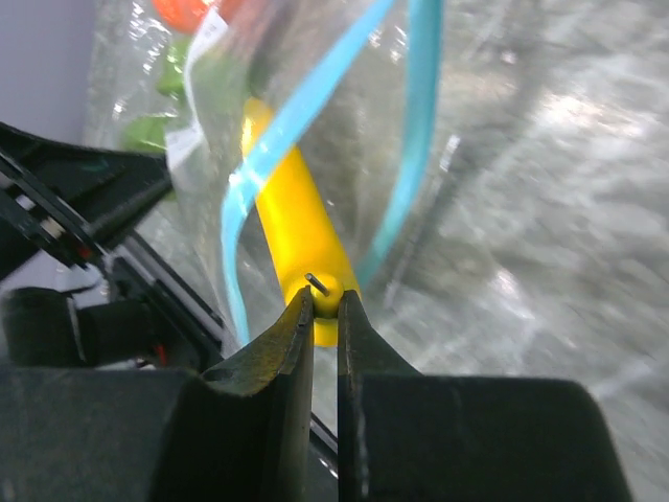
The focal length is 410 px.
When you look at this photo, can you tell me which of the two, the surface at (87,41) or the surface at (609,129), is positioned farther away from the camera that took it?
The surface at (87,41)
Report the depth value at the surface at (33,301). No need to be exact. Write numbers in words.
Thirty-four centimetres
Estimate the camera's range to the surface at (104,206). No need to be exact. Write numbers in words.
Twenty-six centimetres
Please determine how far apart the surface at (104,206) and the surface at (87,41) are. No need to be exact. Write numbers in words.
Forty centimetres
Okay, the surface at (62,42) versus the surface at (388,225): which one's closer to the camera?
The surface at (388,225)
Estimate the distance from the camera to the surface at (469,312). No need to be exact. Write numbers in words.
Twenty-two centimetres
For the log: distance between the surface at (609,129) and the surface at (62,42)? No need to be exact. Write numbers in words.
Sixty centimetres
